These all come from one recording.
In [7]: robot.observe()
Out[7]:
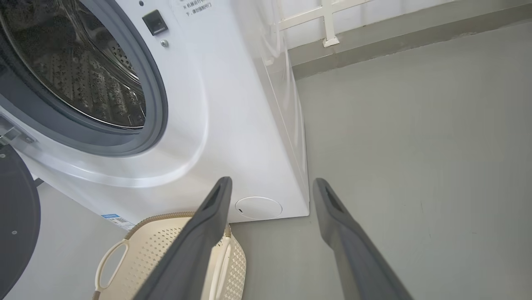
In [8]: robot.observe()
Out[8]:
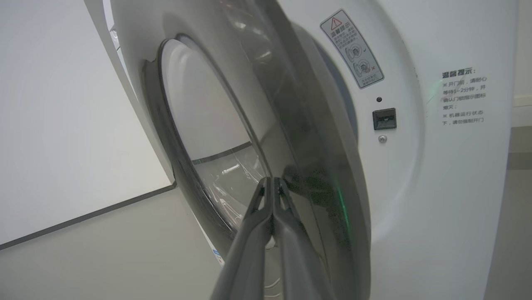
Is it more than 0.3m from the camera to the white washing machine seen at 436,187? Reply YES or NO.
NO

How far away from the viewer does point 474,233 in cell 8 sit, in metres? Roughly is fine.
Somewhere near 0.17m.

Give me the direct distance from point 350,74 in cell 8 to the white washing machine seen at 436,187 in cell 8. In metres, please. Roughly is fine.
Around 0.13m.

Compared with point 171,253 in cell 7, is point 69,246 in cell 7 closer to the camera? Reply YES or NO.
NO

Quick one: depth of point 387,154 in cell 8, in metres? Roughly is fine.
0.21m, roughly.

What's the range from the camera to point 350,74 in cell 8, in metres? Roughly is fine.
Somewhere near 0.20m.

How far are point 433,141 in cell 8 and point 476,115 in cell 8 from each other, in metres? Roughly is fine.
They're about 0.03m apart.

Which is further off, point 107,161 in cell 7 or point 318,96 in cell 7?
My answer is point 318,96 in cell 7.

